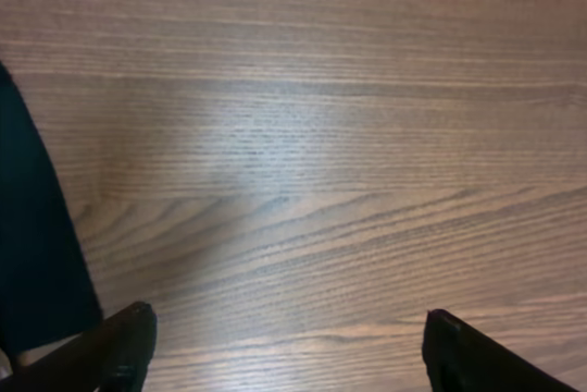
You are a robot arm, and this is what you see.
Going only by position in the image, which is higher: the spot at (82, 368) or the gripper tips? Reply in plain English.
In the image, the gripper tips appear higher than the spot at (82, 368).
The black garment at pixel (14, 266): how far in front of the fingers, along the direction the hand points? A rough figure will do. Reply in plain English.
Along the tool axis, the black garment at pixel (14, 266) sits beyond the tool tip by 12 cm.
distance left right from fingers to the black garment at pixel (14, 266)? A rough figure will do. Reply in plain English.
The horizontal offset in the image from the tool tip to the black garment at pixel (14, 266) is 19 cm to the left.
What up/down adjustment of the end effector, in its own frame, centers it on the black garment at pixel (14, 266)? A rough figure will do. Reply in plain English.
In the gripper frame, the vertical correction needed to align with the black garment at pixel (14, 266) is 7 cm down.
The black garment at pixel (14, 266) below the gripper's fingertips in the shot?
No.
